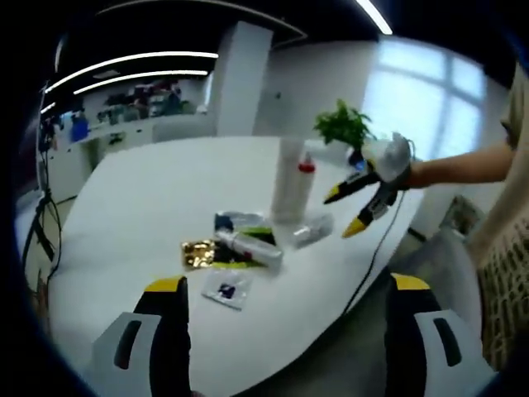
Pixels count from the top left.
* **breadth of the small bottle at (250,247):** 3.5 cm
* **camera-to-small bottle at (250,247) distance:** 27.1 cm
